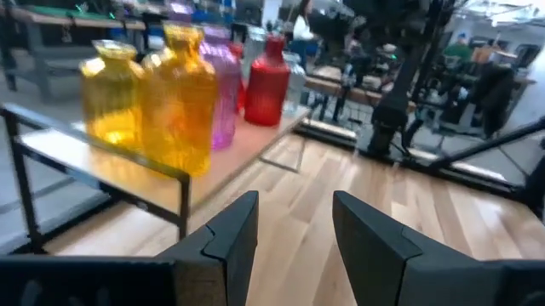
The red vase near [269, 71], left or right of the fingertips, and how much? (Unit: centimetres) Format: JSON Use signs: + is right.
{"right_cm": -1.8}

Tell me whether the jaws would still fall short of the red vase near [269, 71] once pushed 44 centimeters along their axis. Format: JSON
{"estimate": false}

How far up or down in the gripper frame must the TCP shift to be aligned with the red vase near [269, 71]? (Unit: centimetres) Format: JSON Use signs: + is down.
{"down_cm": -3.4}

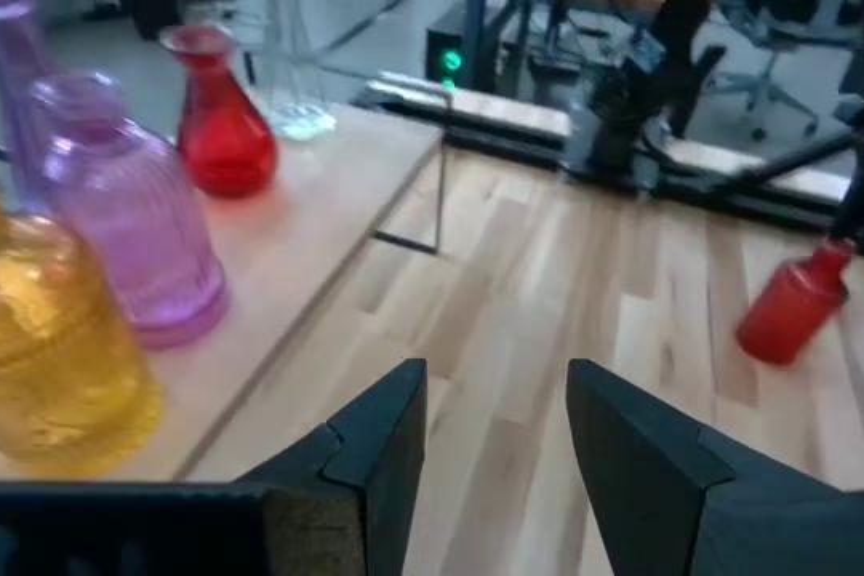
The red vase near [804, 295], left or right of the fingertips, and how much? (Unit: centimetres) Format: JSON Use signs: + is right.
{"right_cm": 28.9}

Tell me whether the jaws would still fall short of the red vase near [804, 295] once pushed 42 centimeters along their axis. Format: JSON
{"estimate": false}

